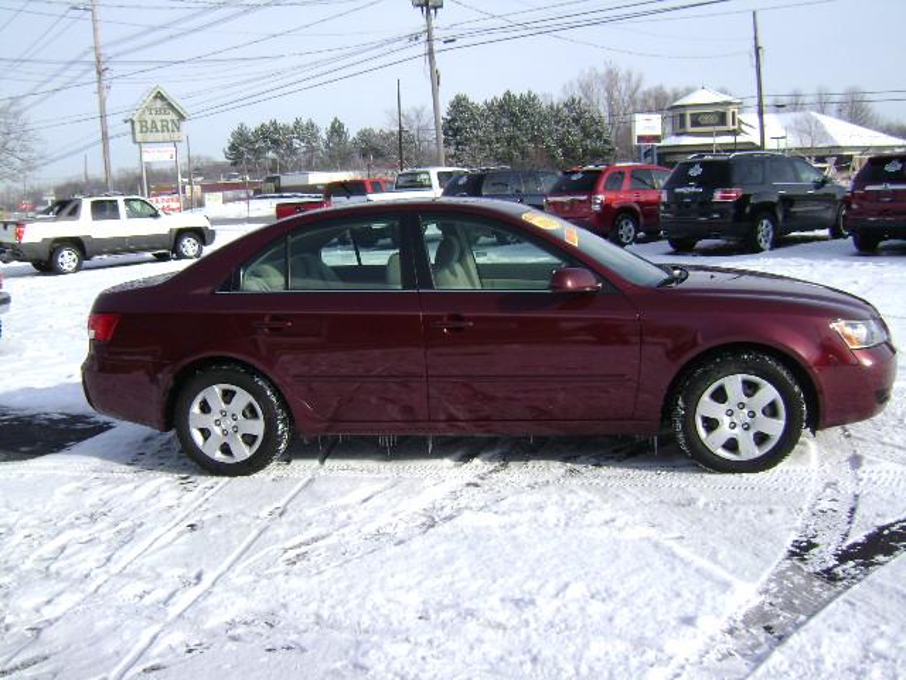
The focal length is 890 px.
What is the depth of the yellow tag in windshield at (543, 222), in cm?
512.9
